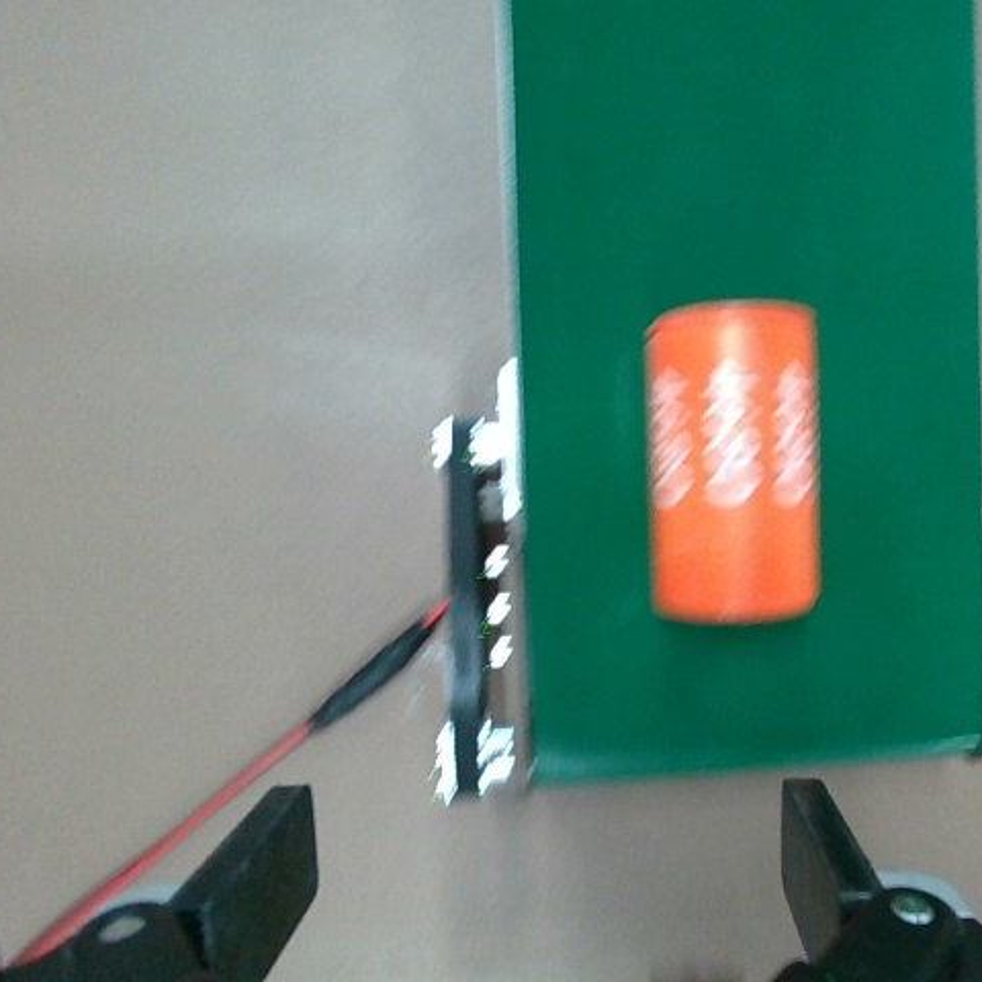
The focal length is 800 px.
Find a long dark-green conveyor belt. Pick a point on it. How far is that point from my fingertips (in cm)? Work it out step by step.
Where the fingertips would meet: at (554, 799), depth ≈ 16.4 cm
Long dark-green conveyor belt: at (739, 164), depth ≈ 24.4 cm
Ahead = object depth - fingertip depth = 24.4 - 16.4 = 8.0 cm
Right of the fingertips ≈ 5.2 cm
Down from the fingertips ≈ -16.6 cm
Total distance = √(ahead² + right² + down²) = √(8.0² + 5.2² + (-16.6)²) = 19.1 cm
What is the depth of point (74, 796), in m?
0.301
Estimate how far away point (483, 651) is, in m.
0.254
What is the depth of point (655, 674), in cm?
25.0
